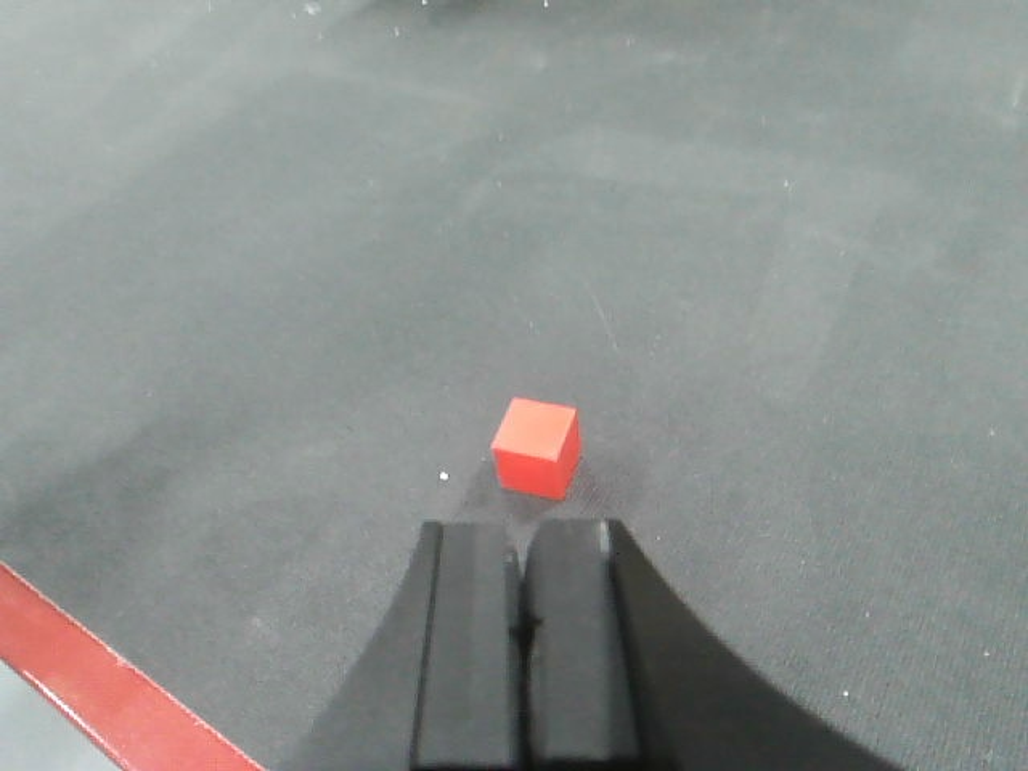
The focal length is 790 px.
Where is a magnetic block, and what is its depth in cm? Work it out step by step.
Position in the image: (537, 442)
Endpoints: (527, 492), (545, 404)
Apparent span = sqrt((545 - 527)**2 + (492 - 404)**2) = 90 px
Actual span ~ 4.7 cm
Depth = focal length * actual span / apparent span = 790 * 4.7 / 90 = 41.3 cm
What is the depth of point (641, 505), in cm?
40.5
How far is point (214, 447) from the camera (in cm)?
46.7
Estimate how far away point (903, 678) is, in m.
0.331
